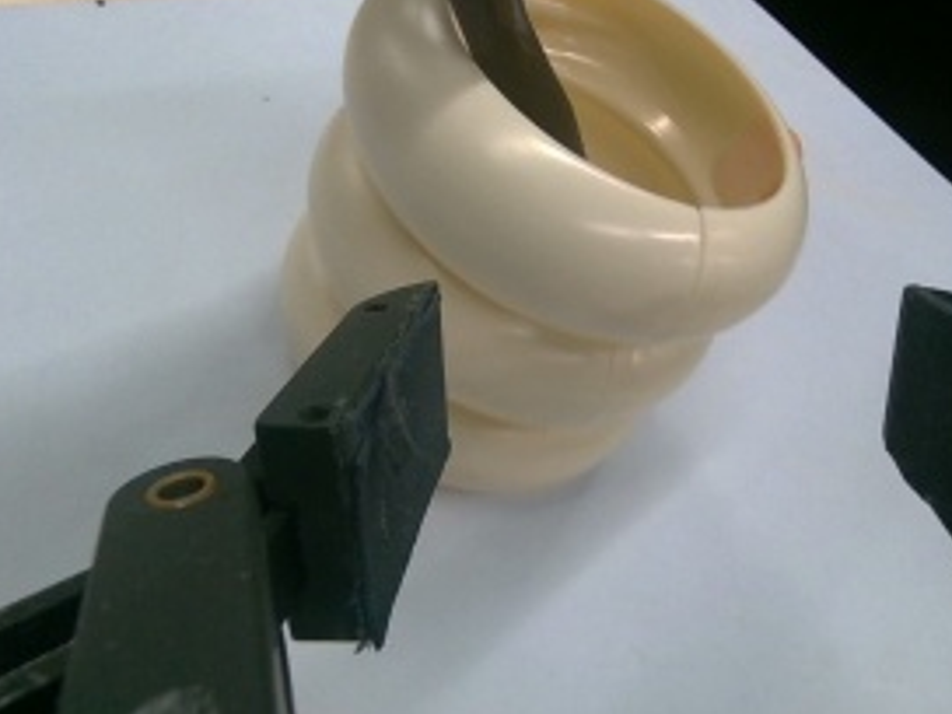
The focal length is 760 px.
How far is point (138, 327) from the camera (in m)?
0.179
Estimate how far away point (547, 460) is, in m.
0.184
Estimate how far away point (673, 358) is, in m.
0.168
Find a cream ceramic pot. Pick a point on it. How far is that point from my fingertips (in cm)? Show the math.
Where the fingertips would meet: pixel (659, 342), depth ≈ 11.2 cm
Cream ceramic pot: pixel (600, 257), depth ≈ 12.8 cm
Forward = object depth - fingertip depth = 12.8 - 11.2 = 1.6 cm
Right of the fingertips ≈ -0.8 cm
Down from the fingertips ≈ -1.4 cm
Distance = √(forward² + right² + down²) = √(1.6² + (-0.8)² + (-1.4)²) = 2.3 cm
